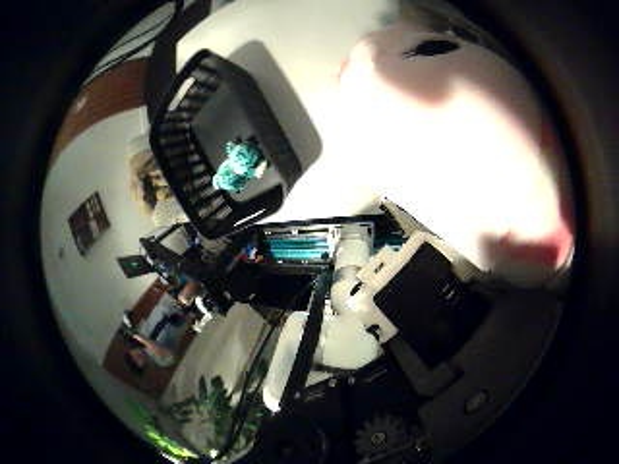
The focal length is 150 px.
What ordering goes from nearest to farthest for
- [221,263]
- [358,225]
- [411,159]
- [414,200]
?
[411,159] → [414,200] → [358,225] → [221,263]

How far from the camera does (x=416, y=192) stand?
0.893 ft

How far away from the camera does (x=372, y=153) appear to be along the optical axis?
0.260m

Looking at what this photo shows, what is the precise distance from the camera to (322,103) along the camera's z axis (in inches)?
9.06

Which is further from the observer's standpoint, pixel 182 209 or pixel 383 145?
pixel 182 209

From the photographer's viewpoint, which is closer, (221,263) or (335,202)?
(335,202)

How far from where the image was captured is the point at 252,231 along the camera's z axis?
110.1 centimetres

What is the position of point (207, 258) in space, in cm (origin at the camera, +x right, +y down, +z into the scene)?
(-95.5, 28.3, 122.6)

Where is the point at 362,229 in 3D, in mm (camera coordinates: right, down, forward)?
(155, 1, 393)

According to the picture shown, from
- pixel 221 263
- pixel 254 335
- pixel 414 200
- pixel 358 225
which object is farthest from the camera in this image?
pixel 254 335

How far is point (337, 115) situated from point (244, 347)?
2482 millimetres

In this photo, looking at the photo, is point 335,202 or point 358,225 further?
point 358,225

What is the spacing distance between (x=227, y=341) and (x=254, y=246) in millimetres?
1783

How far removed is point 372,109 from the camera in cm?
21.3

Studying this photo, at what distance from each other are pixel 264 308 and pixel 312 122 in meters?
1.632

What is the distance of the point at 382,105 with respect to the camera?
0.666 feet

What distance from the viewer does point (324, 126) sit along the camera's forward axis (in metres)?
0.256

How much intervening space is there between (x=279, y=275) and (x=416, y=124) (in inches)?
72.68

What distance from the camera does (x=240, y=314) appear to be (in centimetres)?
205.5

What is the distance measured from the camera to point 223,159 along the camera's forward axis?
0.344m

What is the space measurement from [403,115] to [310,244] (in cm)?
43.4

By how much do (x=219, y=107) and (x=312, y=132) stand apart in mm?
258

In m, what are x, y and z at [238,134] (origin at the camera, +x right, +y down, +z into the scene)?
(-0.166, -0.230, 0.296)
